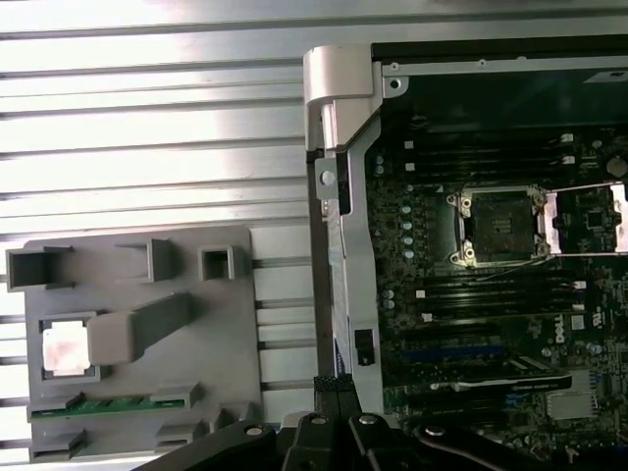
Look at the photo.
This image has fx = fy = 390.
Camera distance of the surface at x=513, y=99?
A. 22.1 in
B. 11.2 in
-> B
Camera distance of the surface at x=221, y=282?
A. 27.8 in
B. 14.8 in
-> B
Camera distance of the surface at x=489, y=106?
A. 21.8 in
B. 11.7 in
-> B
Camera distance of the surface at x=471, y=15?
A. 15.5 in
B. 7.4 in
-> A
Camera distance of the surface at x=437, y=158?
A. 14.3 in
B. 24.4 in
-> A
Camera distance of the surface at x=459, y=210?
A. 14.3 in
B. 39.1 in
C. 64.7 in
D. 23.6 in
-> A
